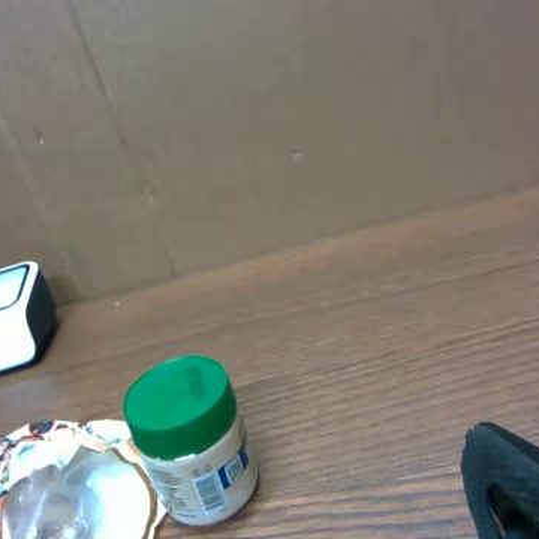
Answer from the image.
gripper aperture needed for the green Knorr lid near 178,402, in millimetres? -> Roughly 62 millimetres.
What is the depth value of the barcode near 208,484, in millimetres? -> Somewhere near 280 millimetres.
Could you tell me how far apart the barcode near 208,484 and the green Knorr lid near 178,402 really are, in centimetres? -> Around 5.1 centimetres.
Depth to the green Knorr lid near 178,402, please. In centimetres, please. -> Its depth is about 28.2 centimetres.
